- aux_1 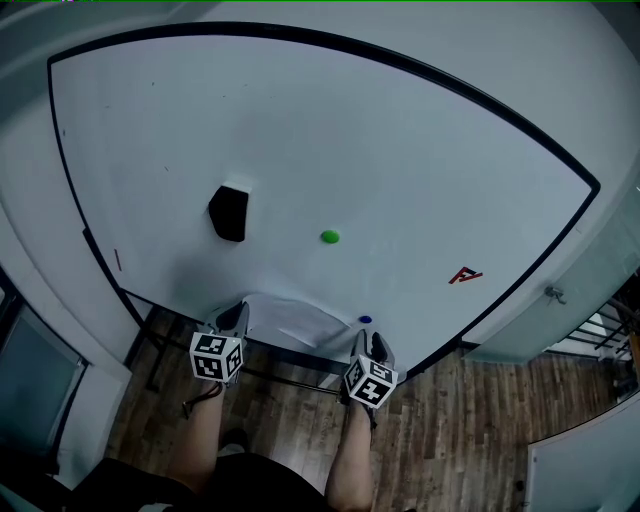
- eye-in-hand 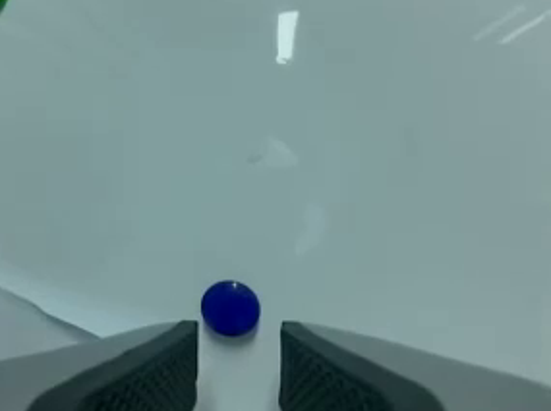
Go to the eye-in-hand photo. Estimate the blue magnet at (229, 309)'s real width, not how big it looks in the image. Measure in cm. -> 2.9
